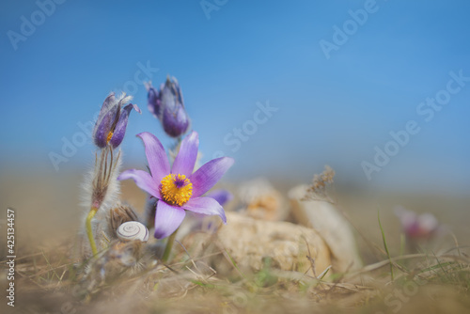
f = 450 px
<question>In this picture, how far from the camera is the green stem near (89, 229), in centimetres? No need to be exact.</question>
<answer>The camera sees the green stem near (89, 229) at a depth of 22 centimetres.</answer>
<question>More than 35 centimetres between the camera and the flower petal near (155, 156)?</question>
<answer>nope</answer>
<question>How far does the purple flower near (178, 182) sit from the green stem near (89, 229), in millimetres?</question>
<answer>A string stretched from the green stem near (89, 229) to the purple flower near (178, 182) would measure 48 millimetres.</answer>
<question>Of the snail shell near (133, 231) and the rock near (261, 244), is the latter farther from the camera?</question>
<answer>yep</answer>
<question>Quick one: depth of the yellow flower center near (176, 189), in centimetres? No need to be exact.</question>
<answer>The z-distance from the camera to the yellow flower center near (176, 189) is 22 centimetres.</answer>
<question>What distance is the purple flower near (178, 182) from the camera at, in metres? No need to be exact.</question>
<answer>The purple flower near (178, 182) is at a depth of 0.22 metres.</answer>
